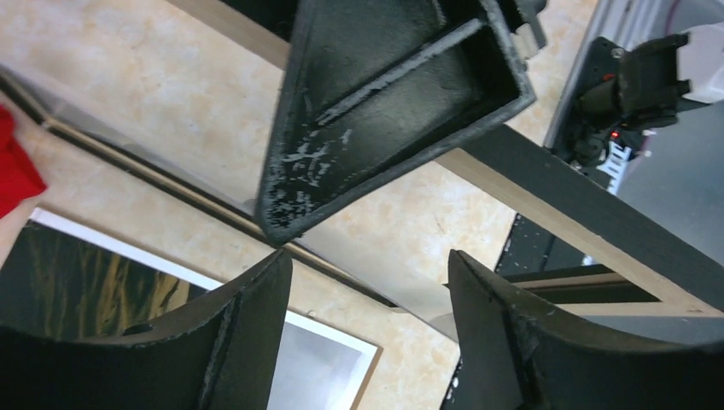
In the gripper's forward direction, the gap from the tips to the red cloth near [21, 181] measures 17 centimeters.
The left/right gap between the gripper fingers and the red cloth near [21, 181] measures 34 centimeters to the left.
